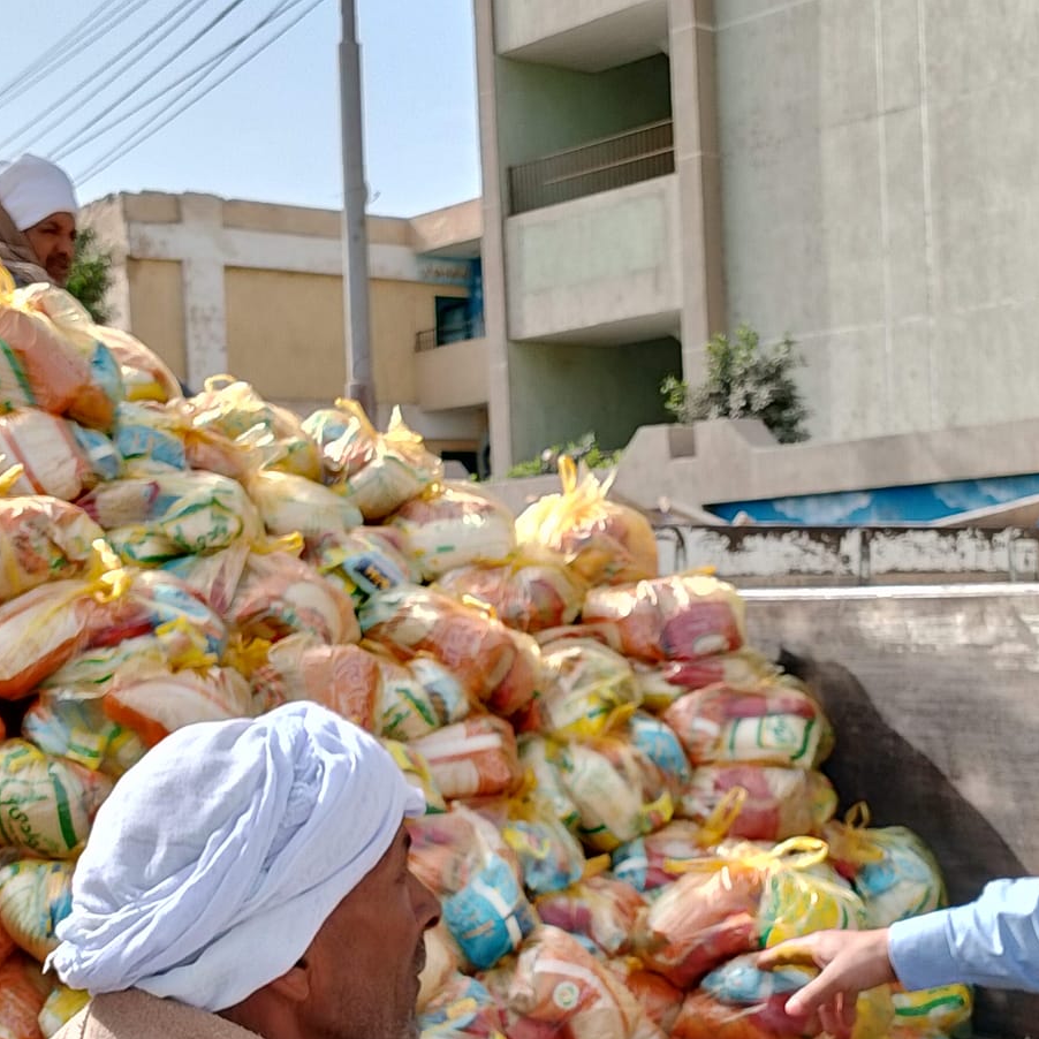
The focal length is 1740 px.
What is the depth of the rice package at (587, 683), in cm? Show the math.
Endpoints: (536, 699), (642, 698)
Physical span ≈ 27.5 cm
Apparent span = √((642 - 536)² + (699 - 698)²) = 106 px
Distance from the camera = focal length × physical span / apparent span = 1740 × 27.5 / 106 = 451.4 cm
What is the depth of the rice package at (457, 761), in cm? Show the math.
Endpoints: (427, 773), (515, 737)
Physical span ≈ 22.4 cm
Apparent span = √((515 - 427)² + (773 - 737)²) = 95 px
Distance from the camera = focal length × physical span / apparent span = 1740 × 22.4 / 95 = 410.3 cm
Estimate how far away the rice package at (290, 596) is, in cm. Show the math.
Endpoints: (223, 613), (356, 642)
Physical span ≈ 32.2 cm
Apparent span = √((356 - 223)² + (642 - 613)²) = 136 px
Distance from the camera = focal length × physical span / apparent span = 1740 × 32.2 / 136 = 412.0 cm
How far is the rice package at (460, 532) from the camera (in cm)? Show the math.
Endpoints: (397, 542), (511, 515)
Physical span ≈ 31.8 cm
Apparent span = √((511 - 397)² + (542 - 515)²) = 117 px
Distance from the camera = focal length × physical span / apparent span = 1740 × 31.8 / 117 = 472.9 cm
